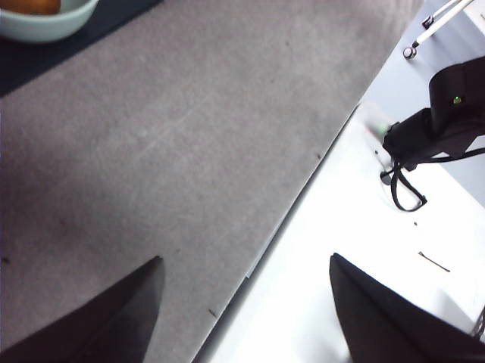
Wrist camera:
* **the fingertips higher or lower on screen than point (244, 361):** Higher
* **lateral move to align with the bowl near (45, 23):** Left by 15cm
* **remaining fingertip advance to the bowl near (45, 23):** 18cm
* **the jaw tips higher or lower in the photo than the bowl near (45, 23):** Lower
